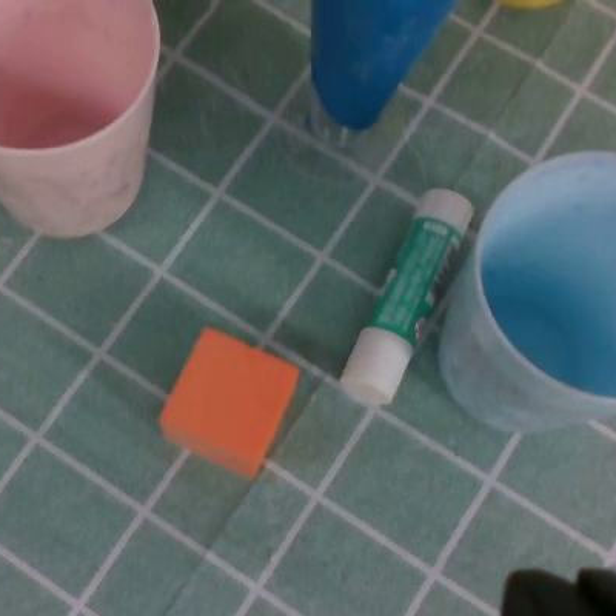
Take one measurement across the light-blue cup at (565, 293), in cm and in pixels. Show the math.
Actual span: about 9.2 cm
Endpoints: (565, 156), (565, 427)
Span in pixels = 427 - 156 = 271 px
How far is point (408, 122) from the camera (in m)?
0.390
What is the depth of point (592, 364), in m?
0.364
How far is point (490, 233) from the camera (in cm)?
32.2
